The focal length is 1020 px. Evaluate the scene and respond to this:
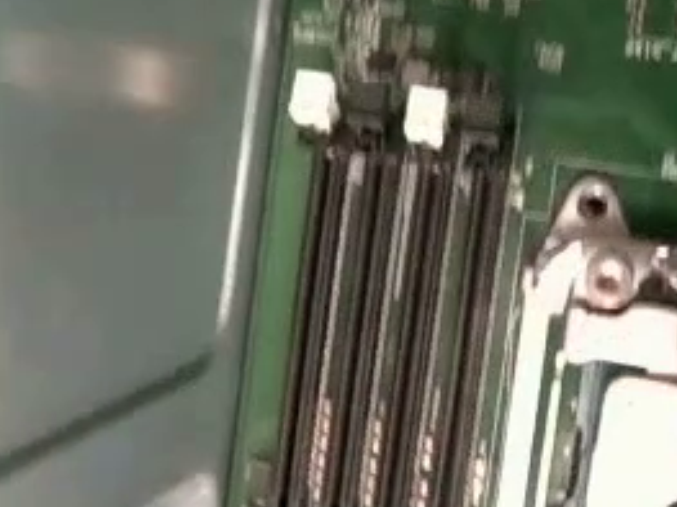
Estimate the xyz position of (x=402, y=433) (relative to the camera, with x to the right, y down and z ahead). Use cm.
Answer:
(1.2, 3.3, 19.4)

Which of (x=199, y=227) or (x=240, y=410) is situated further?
(x=240, y=410)

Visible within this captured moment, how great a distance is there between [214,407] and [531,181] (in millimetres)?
72

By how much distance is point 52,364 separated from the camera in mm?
146

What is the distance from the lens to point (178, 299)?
17.9 cm

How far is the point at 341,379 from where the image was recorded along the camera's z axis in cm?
19.6

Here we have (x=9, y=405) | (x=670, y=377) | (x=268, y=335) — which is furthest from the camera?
(x=268, y=335)

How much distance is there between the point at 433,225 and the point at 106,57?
0.068 m

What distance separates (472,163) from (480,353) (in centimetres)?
3.6

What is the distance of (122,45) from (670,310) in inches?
3.89

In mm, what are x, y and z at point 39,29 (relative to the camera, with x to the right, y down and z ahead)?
(-36, -28, 129)

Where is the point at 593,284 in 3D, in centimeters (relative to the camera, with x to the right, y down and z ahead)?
(4.5, 0.6, 17.6)

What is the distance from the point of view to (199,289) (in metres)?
0.186

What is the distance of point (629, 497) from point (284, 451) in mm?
65

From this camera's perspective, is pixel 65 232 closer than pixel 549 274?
Yes

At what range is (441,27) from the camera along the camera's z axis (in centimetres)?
18.5

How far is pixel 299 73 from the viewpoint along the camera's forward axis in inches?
6.91

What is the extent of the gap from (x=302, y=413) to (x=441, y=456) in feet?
0.090

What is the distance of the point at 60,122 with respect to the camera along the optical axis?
137 millimetres

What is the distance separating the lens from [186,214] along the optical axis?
176 millimetres

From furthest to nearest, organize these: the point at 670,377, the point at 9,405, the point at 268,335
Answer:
the point at 268,335, the point at 670,377, the point at 9,405

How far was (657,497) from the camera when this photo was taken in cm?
17.3

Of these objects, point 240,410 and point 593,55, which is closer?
point 593,55
